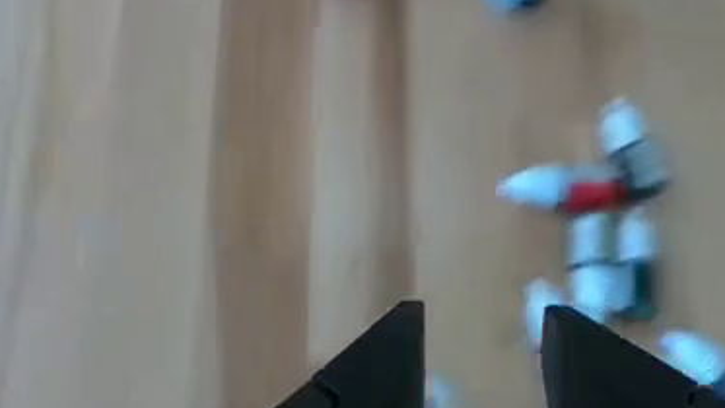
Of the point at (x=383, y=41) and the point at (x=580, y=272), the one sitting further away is the point at (x=383, y=41).
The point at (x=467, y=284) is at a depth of 26 centimeters.
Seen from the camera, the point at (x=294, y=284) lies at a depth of 26 centimeters.
